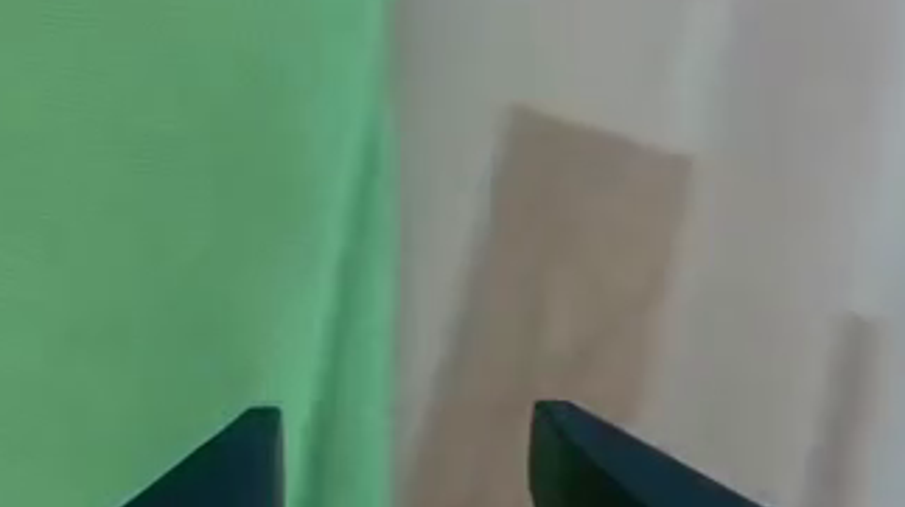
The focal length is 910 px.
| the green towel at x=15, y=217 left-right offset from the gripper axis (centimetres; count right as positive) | -7.4 |
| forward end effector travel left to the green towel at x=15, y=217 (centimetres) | 8.8 |
